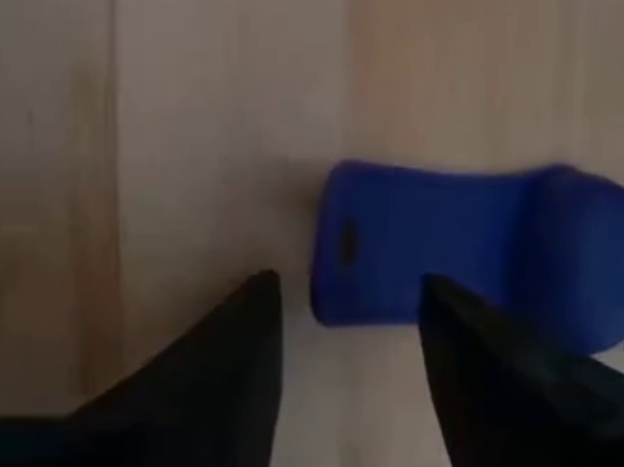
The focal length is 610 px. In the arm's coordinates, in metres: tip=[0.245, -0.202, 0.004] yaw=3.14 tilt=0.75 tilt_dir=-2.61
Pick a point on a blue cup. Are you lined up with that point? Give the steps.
Blue cup: pixel (483, 247)
Where the gripper would land if lowered vertically: (331, 298)
Error right in the image ≈ 0.042 m
Error up in the image ≈ 0.008 m
Image right, in the arm's axes = (cos(yaw), sin(yaw)) = (cos(3.14), sin(3.14)) = (-1.000, 0.002)
Image up, in the arm's axes = (-sin(yaw), cos(yaw)) = (-0.002, -1.000)
Move = error right · image right + error up · image up = 0.042 · (-1.000, 0.002) + 0.008 · (-0.002, -1.000) = (-0.042, -0.008) m
Target = tip + move = (0.245, -0.202) + (-0.042, -0.008) = (0.203, -0.210) m
Length of the move = √((-0.042)² + (-0.008)²) = 0.043 m
Lined up (within 0.02 m)? 0.043 ≥ 0.02, so no
